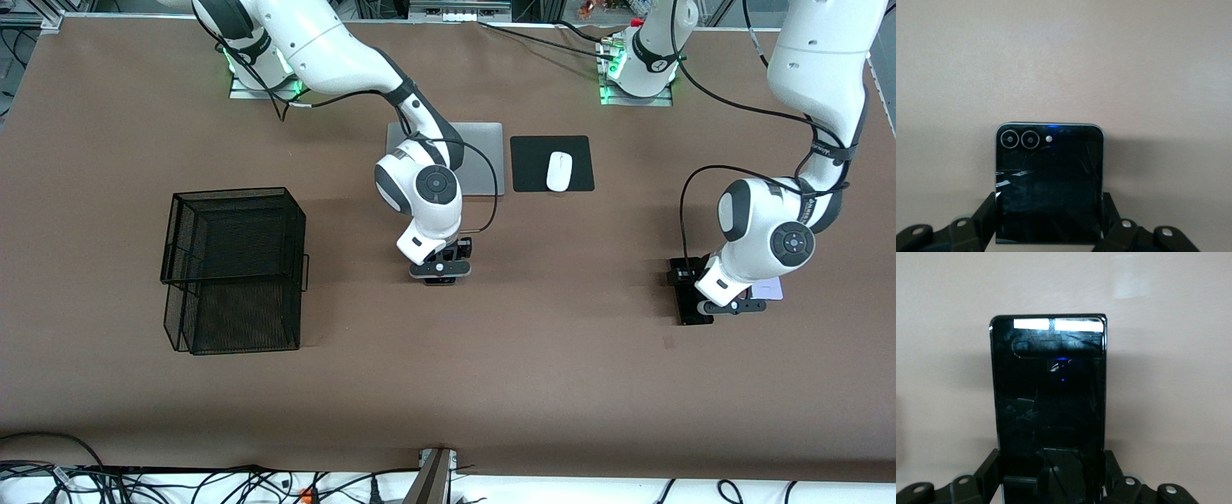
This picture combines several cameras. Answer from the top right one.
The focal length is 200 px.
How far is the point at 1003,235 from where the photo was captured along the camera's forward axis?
13.4cm

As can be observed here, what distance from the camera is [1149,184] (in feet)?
0.559

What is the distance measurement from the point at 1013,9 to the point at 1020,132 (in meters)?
0.100

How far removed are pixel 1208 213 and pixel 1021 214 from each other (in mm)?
159

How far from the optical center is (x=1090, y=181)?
0.454 ft

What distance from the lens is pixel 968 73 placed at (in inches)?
6.34

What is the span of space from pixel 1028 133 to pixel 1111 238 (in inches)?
3.05

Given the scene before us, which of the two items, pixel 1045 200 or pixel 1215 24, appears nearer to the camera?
pixel 1045 200

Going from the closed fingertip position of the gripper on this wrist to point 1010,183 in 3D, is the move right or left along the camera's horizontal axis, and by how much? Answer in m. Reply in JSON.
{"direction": "left", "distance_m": 0.026}

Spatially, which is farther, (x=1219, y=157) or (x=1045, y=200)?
(x=1219, y=157)

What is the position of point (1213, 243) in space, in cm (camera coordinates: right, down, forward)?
(12.9, 10.2, 17.5)

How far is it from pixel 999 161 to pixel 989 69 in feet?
0.246

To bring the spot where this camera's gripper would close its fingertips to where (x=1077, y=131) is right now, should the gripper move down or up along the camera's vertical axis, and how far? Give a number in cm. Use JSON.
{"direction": "up", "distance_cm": 5.7}

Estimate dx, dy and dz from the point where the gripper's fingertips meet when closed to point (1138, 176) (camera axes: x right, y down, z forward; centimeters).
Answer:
(7.2, -1.8, 0.6)

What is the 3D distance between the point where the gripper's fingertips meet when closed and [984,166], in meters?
0.062

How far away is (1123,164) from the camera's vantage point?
16.9cm

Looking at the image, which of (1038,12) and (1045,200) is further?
(1038,12)

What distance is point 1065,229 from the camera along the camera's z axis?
0.136 metres

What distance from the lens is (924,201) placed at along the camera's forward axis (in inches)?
6.55

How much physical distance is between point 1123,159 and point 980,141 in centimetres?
11.8

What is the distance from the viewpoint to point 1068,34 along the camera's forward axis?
0.161m

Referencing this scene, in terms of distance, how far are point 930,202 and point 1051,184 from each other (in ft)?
0.357

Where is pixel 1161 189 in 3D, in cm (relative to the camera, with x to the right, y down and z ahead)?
(8.1, 5.3, 17.1)

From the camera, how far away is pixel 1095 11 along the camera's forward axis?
0.161 metres

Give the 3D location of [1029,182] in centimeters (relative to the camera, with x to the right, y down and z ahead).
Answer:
(-2.4, 3.7, 13.5)
